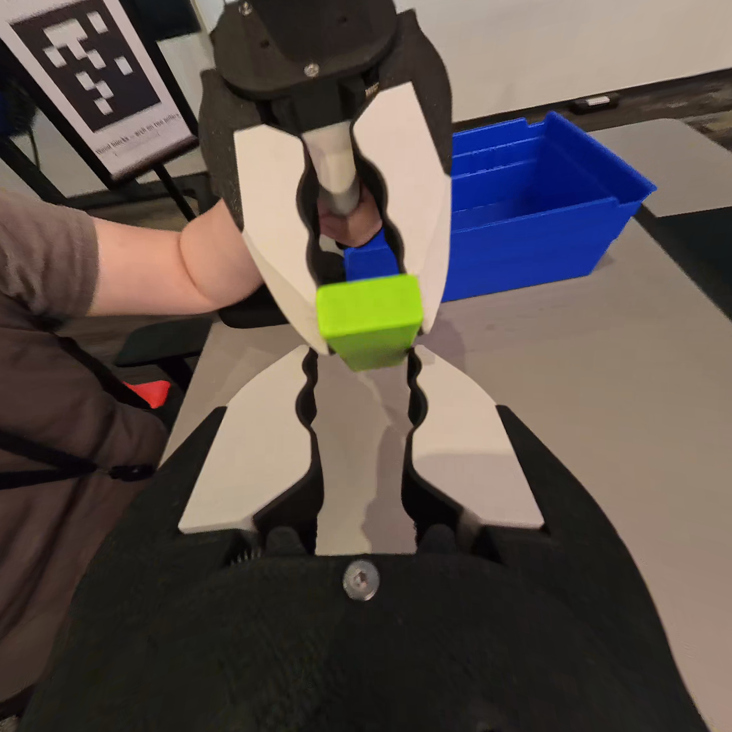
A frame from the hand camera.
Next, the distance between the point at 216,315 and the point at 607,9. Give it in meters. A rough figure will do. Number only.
3.10

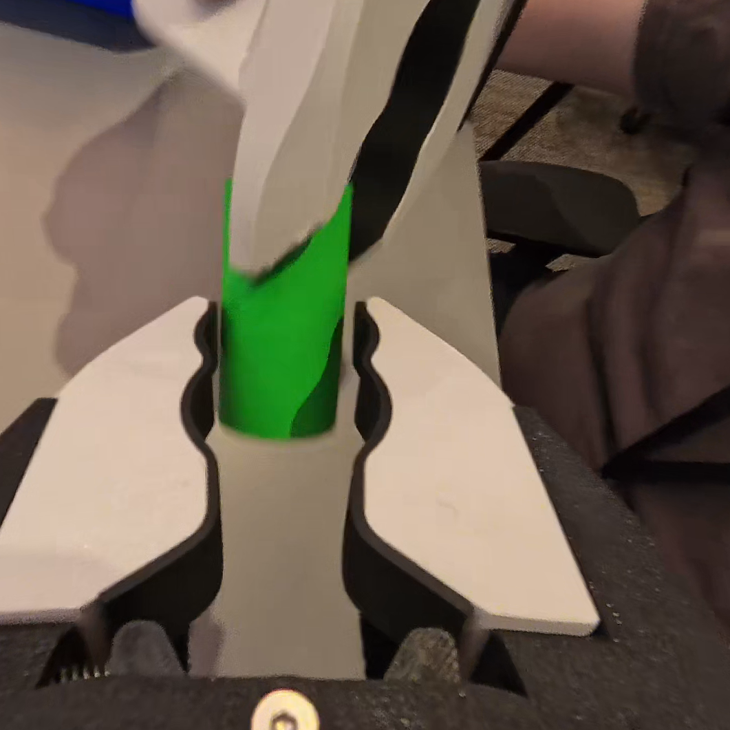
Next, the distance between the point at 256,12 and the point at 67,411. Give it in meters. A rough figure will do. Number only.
0.08

